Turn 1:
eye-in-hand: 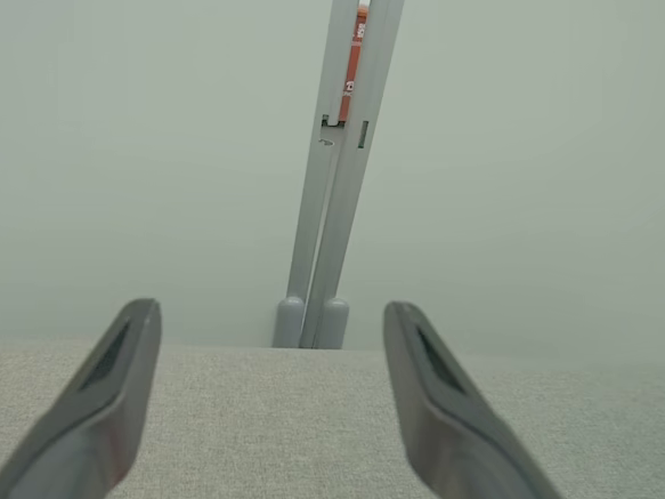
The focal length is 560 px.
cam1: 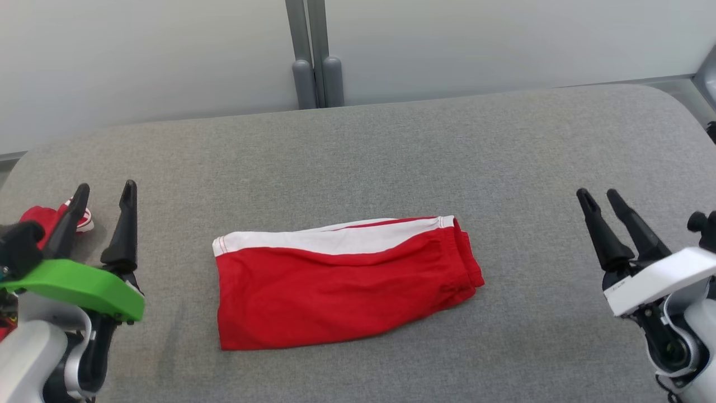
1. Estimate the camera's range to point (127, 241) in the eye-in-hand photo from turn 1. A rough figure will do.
Estimated at 28 in.
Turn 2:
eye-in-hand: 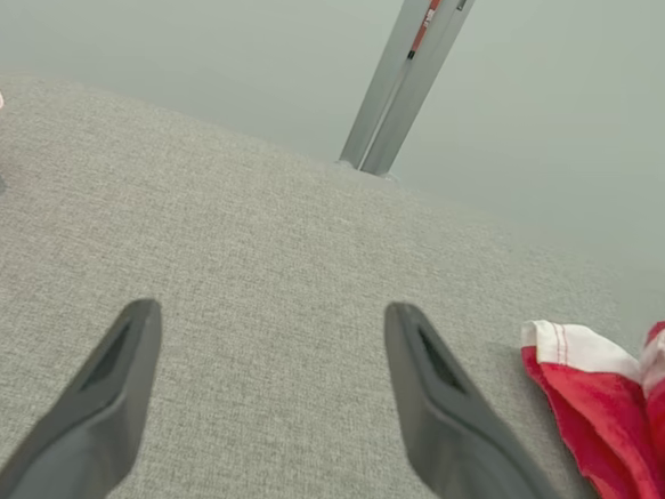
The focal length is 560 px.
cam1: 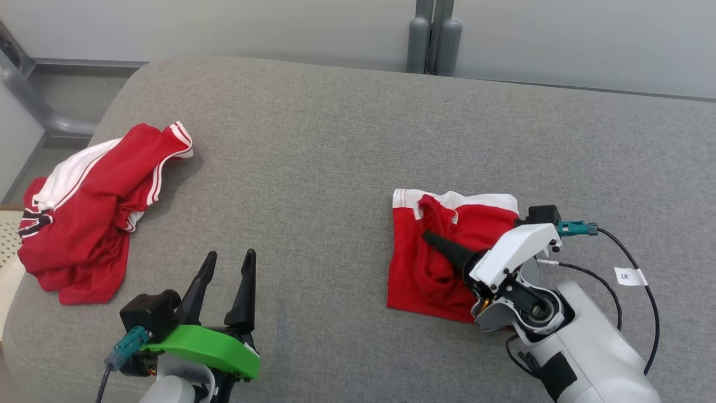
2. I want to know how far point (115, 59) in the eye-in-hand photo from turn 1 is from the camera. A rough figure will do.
Approximately 24 in.
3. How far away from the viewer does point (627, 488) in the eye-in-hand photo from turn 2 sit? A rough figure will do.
9 in, roughly.
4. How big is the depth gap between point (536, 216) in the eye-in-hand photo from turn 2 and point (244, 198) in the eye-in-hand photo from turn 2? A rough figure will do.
Point (536, 216) in the eye-in-hand photo from turn 2 is 21 in farther back.
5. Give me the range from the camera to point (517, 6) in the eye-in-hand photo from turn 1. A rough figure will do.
The camera is 28 in from point (517, 6) in the eye-in-hand photo from turn 1.
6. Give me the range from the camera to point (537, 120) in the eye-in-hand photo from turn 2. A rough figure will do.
Roughly 31 in from the viewpoint.
